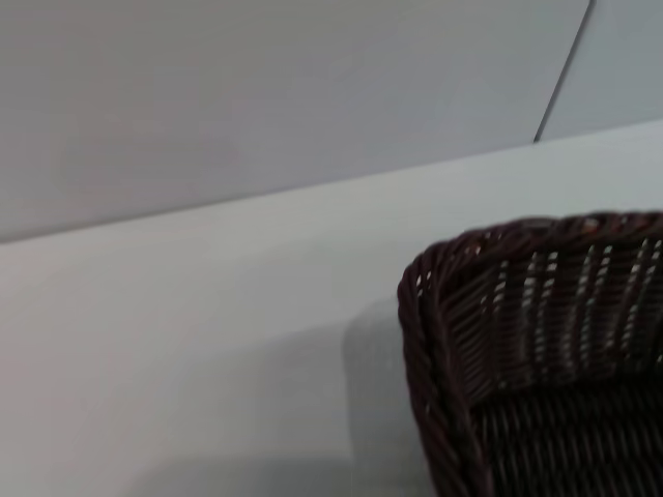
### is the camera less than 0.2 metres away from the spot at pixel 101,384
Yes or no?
no

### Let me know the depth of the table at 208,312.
0.441 metres

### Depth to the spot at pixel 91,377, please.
0.405 metres

